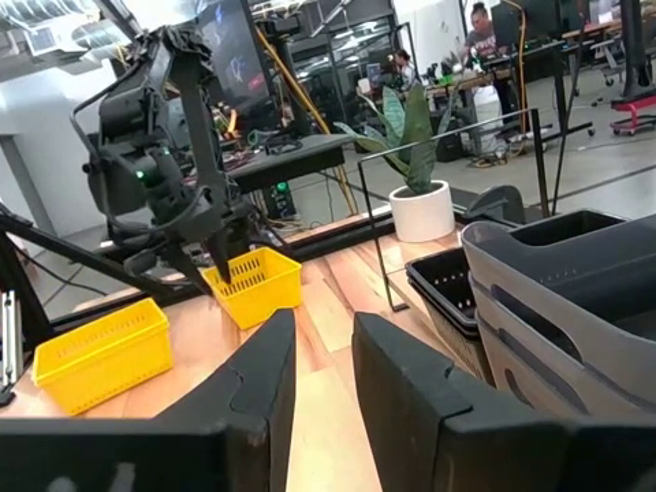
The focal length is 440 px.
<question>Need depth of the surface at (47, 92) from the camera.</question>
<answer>~404.6 centimetres</answer>
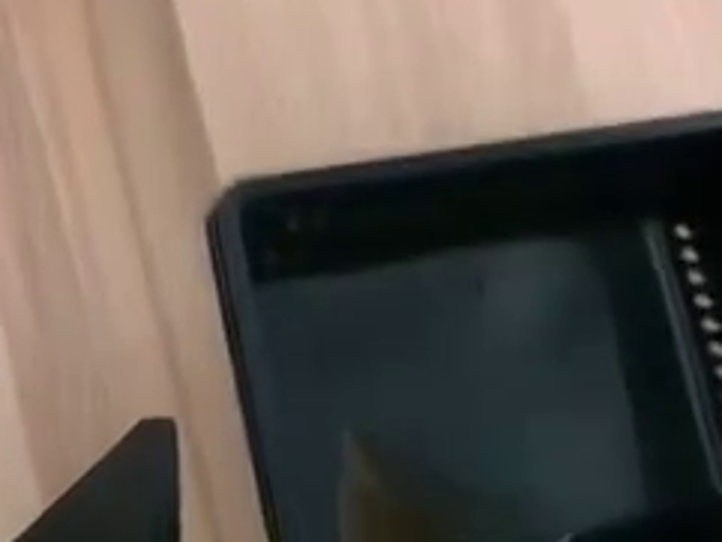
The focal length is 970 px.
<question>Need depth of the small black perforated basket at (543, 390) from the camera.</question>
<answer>~32.0 centimetres</answer>
